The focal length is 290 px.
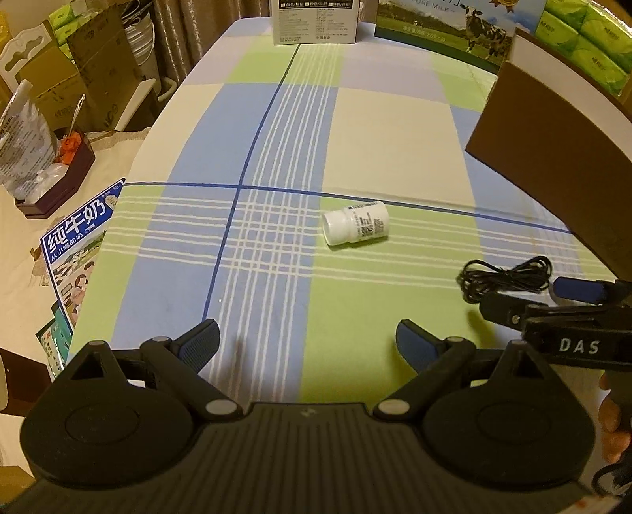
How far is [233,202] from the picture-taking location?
243mm

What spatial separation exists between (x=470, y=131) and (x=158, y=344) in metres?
0.365

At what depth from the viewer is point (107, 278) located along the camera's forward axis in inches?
8.19

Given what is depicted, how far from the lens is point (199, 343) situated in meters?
0.116

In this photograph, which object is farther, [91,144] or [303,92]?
[91,144]

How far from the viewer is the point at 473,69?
14.80 inches

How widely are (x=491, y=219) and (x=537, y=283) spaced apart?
75 millimetres

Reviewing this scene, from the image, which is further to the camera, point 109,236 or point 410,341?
point 109,236

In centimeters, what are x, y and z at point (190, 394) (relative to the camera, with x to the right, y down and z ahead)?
(-3.0, 3.6, 6.4)

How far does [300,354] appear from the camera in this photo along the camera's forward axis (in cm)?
18.7

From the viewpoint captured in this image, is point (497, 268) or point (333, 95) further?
point (333, 95)

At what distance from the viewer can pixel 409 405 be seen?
61 millimetres

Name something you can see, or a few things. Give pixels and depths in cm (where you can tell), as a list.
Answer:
- brown cardboard box [553,157]: 20.0 cm
- milk leaflet [75,245]: 40.1 cm
- milk carton case [446,23]: 33.6 cm
- white product box [316,19]: 34.3 cm
- white pill bottle [355,228]: 20.9 cm
- coiled black cable [505,275]

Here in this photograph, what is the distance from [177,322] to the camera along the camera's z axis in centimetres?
19.4

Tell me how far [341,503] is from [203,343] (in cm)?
10.0

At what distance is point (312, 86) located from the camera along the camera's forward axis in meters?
0.322

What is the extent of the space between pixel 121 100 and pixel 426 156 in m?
1.085

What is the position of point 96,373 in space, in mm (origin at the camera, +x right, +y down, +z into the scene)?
(-69, 39, 72)
